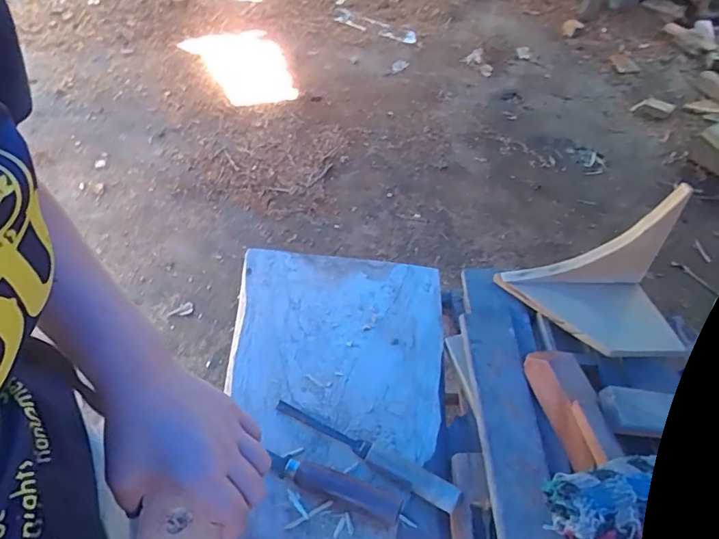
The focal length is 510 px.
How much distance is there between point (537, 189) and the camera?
203.0 centimetres

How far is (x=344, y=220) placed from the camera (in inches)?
71.23

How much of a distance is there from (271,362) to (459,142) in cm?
178.5

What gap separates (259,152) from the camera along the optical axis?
2060 millimetres

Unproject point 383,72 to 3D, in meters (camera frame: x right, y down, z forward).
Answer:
(0.129, -1.042, 2.703)

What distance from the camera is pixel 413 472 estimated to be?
0.603m

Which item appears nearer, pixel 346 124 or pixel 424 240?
pixel 424 240

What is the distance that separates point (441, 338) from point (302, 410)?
0.224 metres

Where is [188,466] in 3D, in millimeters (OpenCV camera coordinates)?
(-114, 132, 342)

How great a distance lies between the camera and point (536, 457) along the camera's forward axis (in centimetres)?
58.1

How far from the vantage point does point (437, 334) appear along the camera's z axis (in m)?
0.744

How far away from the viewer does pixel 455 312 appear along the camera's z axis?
80.3cm

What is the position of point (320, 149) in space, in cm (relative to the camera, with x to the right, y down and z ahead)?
(-16.0, -49.0, 208.1)

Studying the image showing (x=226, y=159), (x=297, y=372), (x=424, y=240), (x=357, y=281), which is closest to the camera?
(x=297, y=372)

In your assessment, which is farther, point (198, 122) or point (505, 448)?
point (198, 122)

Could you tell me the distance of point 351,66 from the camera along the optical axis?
255.6 cm

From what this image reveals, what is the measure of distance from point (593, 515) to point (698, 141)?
2440 millimetres

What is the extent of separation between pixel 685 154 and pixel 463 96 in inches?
40.86

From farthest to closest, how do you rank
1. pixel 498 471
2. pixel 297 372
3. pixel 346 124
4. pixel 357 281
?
pixel 346 124 → pixel 357 281 → pixel 297 372 → pixel 498 471

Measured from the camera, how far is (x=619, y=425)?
1.910 ft

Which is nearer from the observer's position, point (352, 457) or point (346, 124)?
point (352, 457)

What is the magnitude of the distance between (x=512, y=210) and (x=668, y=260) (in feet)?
2.012

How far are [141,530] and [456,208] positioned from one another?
1705 mm
